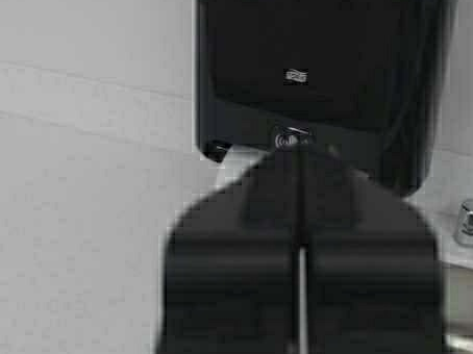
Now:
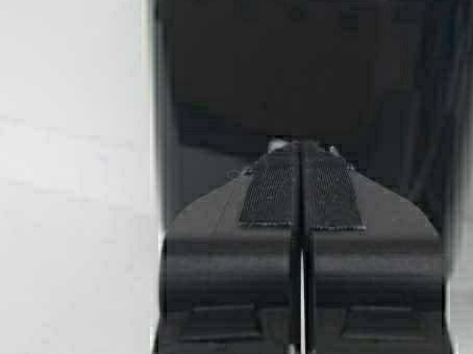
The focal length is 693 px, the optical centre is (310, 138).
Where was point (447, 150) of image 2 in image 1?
[420, 78]
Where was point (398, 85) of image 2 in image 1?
[384, 27]
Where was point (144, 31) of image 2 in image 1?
out of view
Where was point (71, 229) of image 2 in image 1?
[115, 160]
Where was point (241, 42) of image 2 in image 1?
out of view
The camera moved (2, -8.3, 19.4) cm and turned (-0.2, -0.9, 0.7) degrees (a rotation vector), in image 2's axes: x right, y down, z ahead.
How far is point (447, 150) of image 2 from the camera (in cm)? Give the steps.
Match in image 1: (420, 78)
Lens distortion: small
Corrected for the turn = (420, 78) rotated by (0.2, 0.9, -0.7) degrees = (430, 74)
Disparity in y = 74 - 150 = -76 px
Pixels from centre = 74 - 138 = -64 px
Depth = (focal length * move down - pixels from centre * move ahead) / disparity = (693 * (-8.3) - (-64) * 19.4) / (-76) = (-5751.9 - (-1241.6)) / (-76) = -4510.3 / (-76) = 59.3 cm
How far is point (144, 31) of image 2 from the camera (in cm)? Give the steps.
Match in image 1: out of view, so can't triangulate
Depth ≈ 79.1 cm
